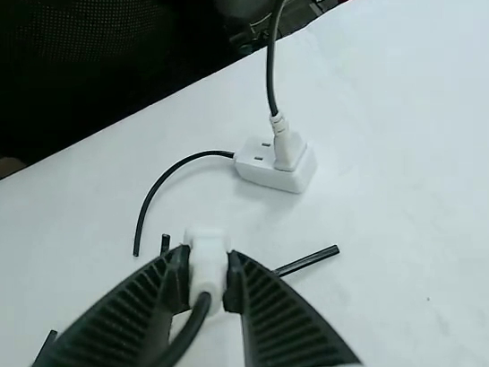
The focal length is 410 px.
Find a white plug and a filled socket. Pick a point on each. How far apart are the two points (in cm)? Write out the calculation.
White plug: at (207, 244), depth ≈ 14.2 cm
Filled socket: at (273, 172), depth ≈ 25.6 cm
Gap across the image ≈ 5.3 cm
Depth gap = 25.6 - 14.2 = 11.4 cm
Distance = √(gap across the image² + depth gap²) = √(5.3² + 11.4²) = 12.6 cm
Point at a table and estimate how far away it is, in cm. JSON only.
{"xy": [412, 287], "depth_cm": 20.5}
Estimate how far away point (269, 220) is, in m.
0.262
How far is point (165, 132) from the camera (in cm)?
35.5
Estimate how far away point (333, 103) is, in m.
0.290
